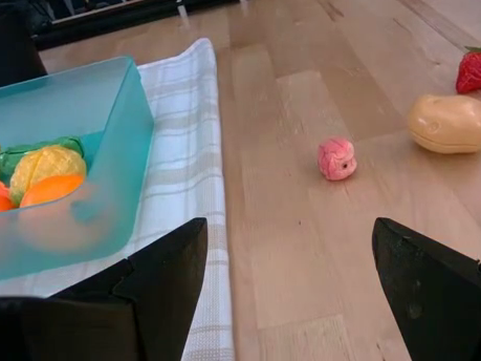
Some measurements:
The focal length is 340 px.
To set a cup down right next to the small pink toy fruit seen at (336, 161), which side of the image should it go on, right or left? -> right
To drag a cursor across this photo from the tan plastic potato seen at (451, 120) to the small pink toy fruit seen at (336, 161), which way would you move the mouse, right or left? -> left
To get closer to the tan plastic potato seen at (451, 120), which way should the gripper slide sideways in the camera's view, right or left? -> right
